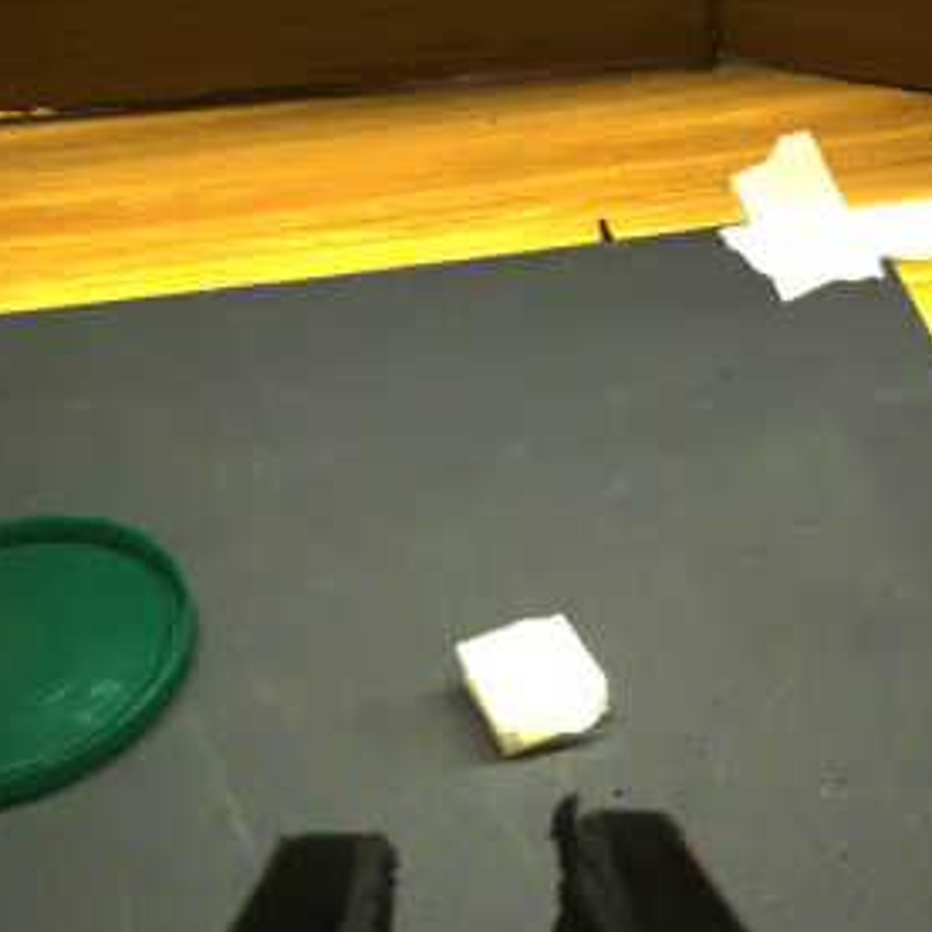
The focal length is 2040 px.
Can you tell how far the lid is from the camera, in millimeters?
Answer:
Roughly 384 millimeters.
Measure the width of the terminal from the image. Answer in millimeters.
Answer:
Roughly 23 millimeters.
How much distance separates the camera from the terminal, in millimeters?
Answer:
Roughly 354 millimeters.
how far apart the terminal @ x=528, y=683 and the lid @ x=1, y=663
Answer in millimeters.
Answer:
Roughly 102 millimeters.
